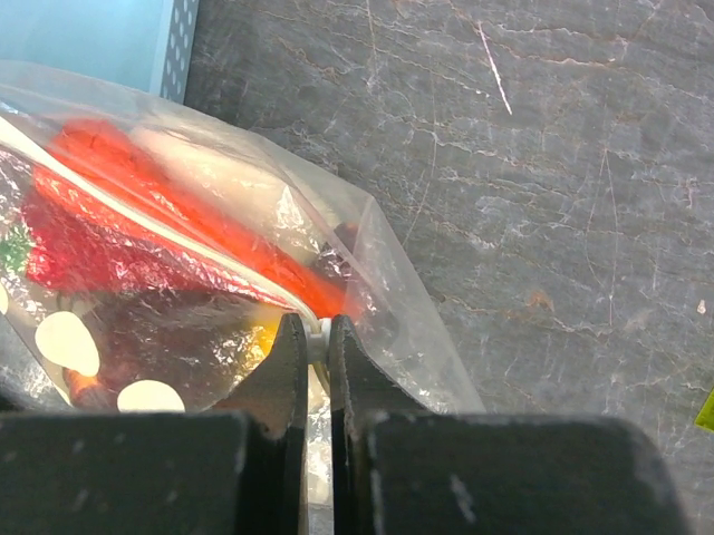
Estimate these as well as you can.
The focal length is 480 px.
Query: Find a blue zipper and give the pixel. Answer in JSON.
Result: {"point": null}
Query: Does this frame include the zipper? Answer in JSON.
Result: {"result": true}
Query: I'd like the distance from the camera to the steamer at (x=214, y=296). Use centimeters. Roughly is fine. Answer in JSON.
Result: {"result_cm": null}
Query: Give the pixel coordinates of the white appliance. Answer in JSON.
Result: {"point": null}
